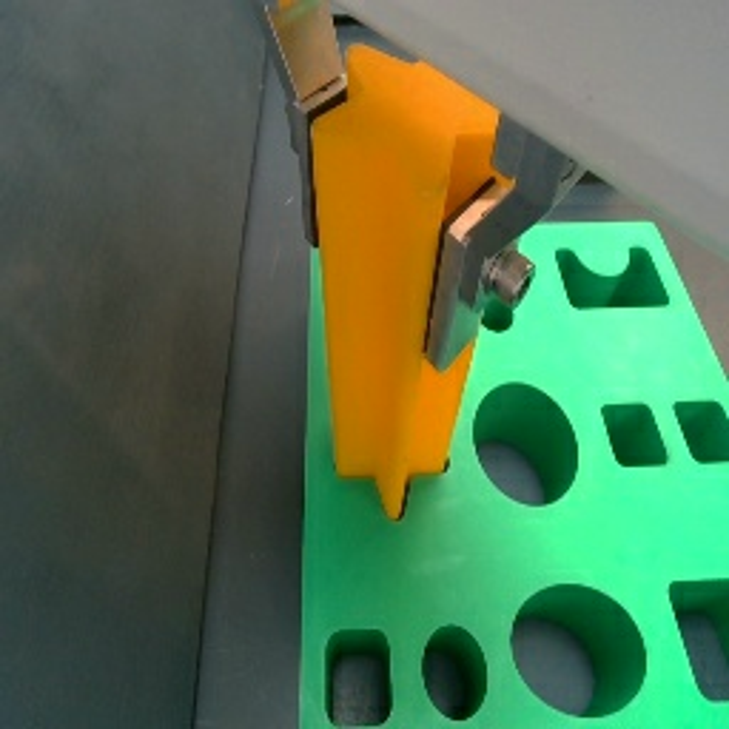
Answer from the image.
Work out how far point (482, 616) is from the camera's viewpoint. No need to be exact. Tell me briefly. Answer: The distance between the lens and point (482, 616) is 19 centimetres.
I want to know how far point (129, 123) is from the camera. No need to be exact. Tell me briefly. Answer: Seen from the camera, point (129, 123) lies at a depth of 30 centimetres.
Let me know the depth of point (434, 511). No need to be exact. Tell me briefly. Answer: Measured from the camera, point (434, 511) is 21 centimetres away.
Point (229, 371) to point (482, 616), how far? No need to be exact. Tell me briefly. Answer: Measured in 3D, the distance from point (229, 371) to point (482, 616) is 20 centimetres.
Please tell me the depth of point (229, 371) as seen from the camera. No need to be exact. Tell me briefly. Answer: In this image, the depth of point (229, 371) is roughly 31 centimetres.
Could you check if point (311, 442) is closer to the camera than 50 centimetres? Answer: yes
